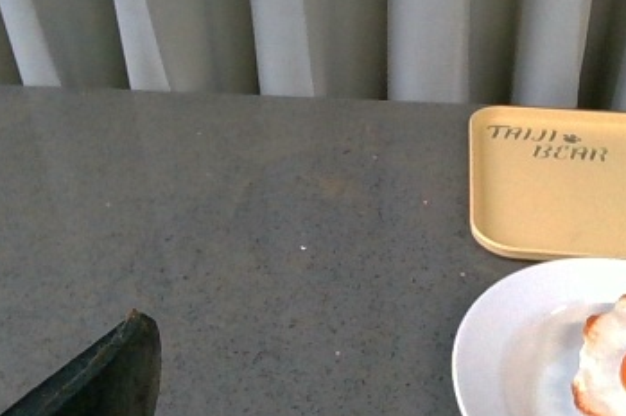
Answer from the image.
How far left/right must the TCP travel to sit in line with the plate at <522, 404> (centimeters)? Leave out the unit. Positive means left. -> -7.1
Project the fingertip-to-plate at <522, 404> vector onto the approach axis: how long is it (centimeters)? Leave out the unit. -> 20.1
